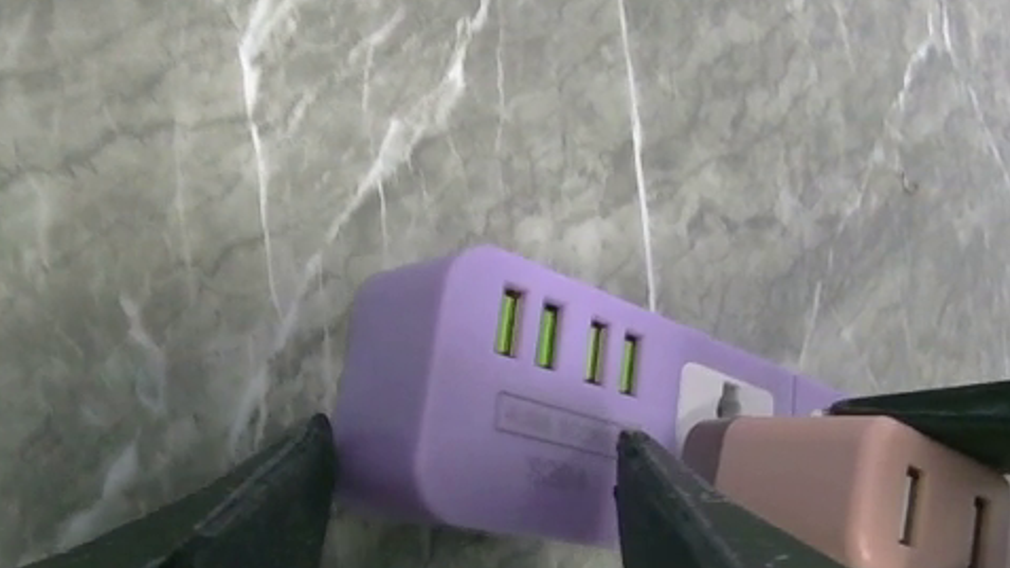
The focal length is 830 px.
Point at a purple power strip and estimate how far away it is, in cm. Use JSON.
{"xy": [460, 435], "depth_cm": 13.7}
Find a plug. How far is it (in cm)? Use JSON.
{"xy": [894, 505], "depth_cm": 12.7}
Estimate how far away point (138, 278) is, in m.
0.137
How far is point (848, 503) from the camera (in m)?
0.125
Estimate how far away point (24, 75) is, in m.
0.129
